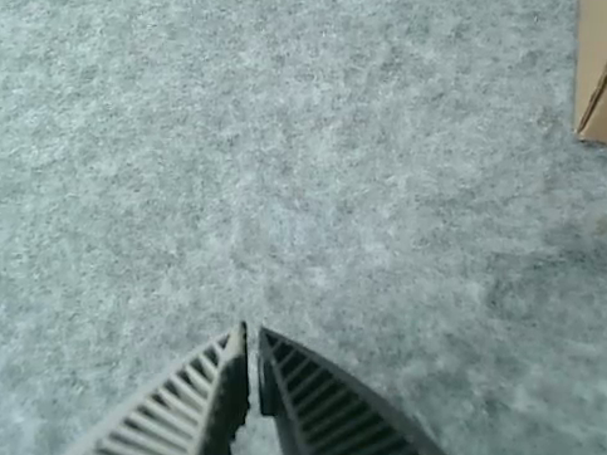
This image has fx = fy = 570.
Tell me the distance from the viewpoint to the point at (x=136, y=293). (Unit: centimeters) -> The camera is 18.0 centimeters from the point at (x=136, y=293).
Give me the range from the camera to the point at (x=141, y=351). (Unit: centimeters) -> 17.3 centimeters.
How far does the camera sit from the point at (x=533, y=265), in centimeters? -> That's 16.8 centimeters.
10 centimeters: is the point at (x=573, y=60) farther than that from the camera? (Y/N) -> Y
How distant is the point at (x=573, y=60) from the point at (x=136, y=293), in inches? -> Close to 6.4 inches.
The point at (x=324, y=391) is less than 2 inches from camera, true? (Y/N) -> N
